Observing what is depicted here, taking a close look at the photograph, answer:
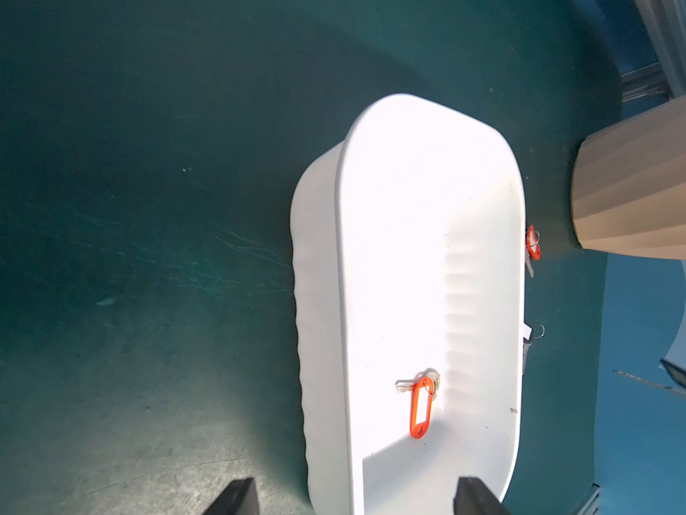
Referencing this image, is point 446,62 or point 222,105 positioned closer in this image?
point 222,105

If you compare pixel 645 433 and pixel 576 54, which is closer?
pixel 576 54

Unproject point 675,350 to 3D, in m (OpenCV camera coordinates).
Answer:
(0.543, 0.142, 0.500)

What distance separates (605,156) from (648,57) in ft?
0.68

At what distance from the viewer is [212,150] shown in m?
0.17

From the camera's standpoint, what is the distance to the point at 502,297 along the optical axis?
0.765 feet

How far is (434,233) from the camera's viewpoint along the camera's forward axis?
25.6 cm

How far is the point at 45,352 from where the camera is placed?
0.421ft

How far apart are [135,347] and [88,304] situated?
0.080 feet

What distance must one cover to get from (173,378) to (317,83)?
0.17 meters

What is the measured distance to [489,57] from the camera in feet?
1.01

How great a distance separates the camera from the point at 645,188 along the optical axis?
375 mm

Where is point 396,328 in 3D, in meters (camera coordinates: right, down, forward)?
(0.040, 0.050, 0.237)

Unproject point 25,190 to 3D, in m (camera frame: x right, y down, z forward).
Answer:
(-0.114, -0.022, 0.127)

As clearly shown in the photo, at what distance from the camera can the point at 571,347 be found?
0.47 meters

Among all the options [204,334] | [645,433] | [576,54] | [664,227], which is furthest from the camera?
[645,433]

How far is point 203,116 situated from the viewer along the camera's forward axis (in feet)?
0.53

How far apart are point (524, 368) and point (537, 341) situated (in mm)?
42

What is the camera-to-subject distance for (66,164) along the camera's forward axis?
0.438 feet

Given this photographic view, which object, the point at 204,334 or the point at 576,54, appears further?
the point at 576,54

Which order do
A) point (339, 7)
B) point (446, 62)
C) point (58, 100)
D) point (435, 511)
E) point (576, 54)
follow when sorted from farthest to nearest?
point (576, 54) > point (446, 62) > point (435, 511) > point (339, 7) > point (58, 100)

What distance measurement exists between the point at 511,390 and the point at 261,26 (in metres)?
0.26

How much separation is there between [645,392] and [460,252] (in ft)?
1.78
